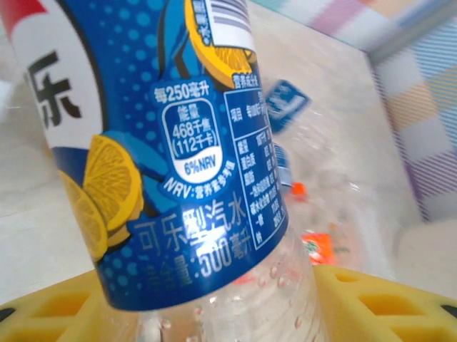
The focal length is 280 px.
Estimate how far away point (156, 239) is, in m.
0.053
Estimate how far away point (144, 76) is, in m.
0.051
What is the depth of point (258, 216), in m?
0.062
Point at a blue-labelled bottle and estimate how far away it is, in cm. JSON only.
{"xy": [146, 88], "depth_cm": 5.1}
